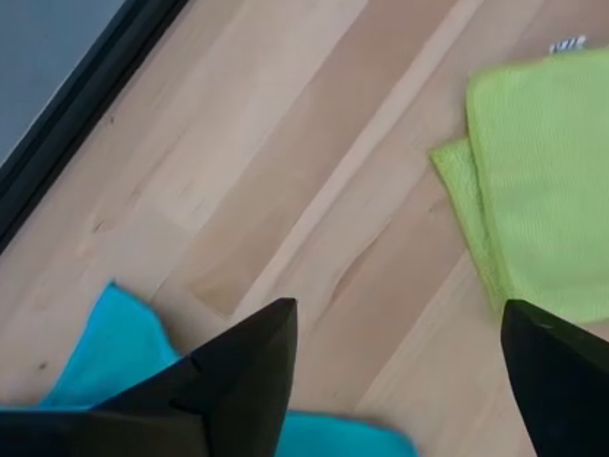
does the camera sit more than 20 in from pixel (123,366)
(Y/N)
N.

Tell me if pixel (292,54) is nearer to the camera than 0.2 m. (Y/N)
N.

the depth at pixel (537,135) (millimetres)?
277

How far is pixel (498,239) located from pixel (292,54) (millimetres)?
175

